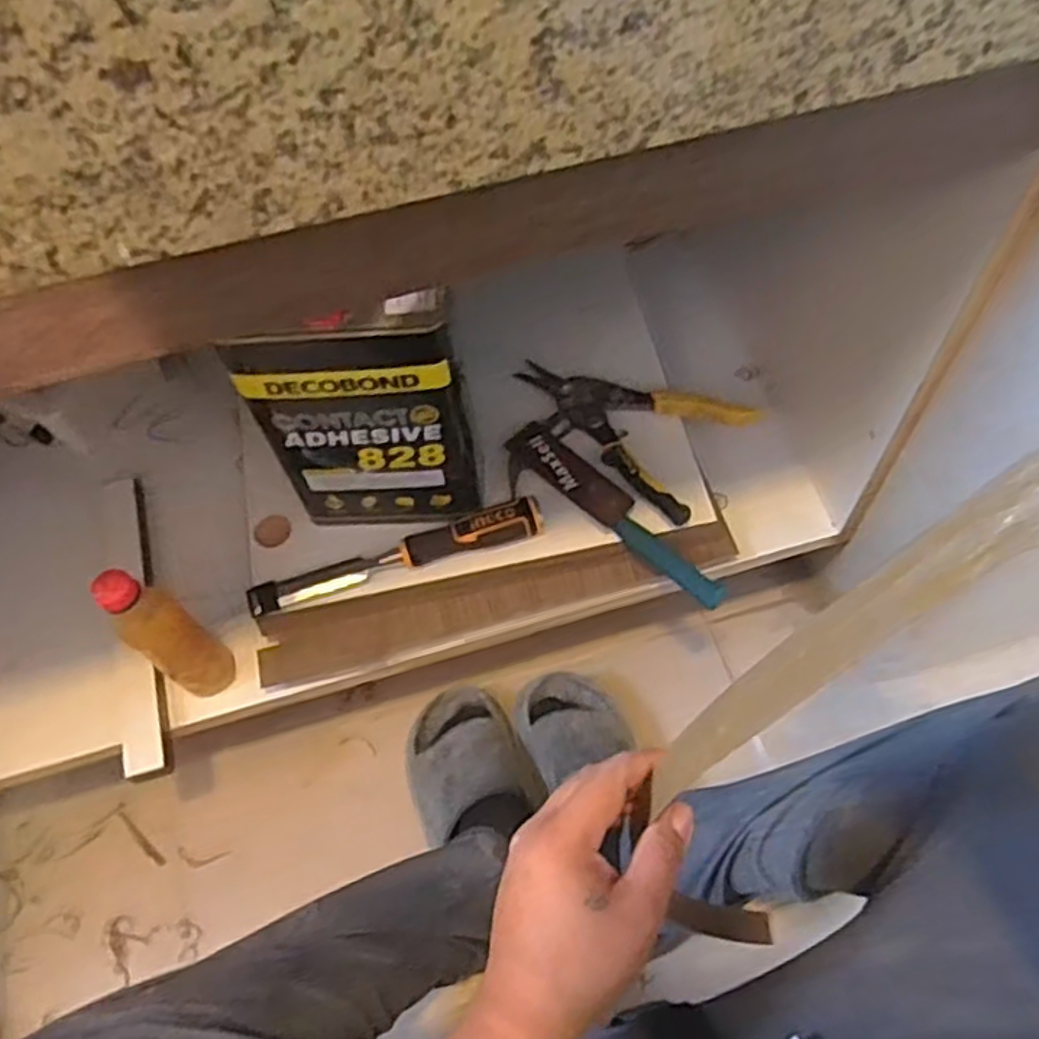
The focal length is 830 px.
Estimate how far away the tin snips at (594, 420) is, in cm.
82.4
